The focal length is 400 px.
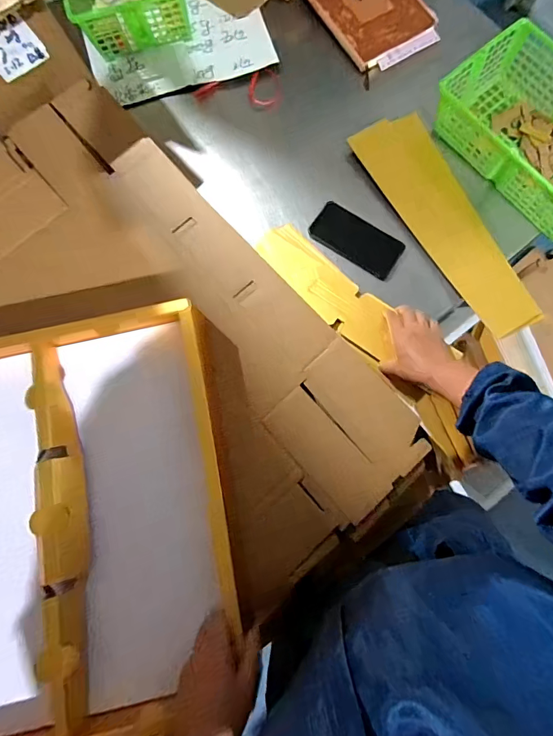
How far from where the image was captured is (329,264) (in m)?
0.67

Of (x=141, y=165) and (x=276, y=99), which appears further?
(x=276, y=99)

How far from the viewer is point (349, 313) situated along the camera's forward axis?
63.8cm

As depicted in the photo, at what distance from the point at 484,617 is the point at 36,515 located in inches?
18.01

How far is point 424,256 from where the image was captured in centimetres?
65.7

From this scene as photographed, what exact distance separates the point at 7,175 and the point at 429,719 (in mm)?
832

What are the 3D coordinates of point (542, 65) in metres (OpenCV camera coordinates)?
(0.459, -0.524, 0.619)

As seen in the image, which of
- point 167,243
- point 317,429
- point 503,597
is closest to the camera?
point 503,597

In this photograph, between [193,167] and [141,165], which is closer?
[141,165]

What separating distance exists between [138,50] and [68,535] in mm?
842

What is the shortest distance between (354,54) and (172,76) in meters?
0.35

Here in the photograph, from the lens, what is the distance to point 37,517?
483 mm

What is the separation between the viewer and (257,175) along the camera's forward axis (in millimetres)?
721

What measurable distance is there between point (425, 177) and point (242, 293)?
1.327 feet

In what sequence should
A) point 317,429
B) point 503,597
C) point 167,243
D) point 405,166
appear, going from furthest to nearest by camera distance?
point 405,166 → point 167,243 → point 317,429 → point 503,597

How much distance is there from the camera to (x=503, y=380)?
0.44 metres

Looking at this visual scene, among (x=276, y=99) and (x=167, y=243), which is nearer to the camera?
(x=167, y=243)

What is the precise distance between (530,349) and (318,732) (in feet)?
3.44

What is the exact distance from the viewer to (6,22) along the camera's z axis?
0.59 meters

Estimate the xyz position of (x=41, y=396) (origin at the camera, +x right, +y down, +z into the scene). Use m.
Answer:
(-0.272, 0.029, 0.508)

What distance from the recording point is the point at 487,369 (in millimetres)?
456

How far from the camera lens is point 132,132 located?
0.67 metres

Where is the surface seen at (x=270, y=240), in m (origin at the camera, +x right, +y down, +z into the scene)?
(-0.007, -0.221, 0.676)
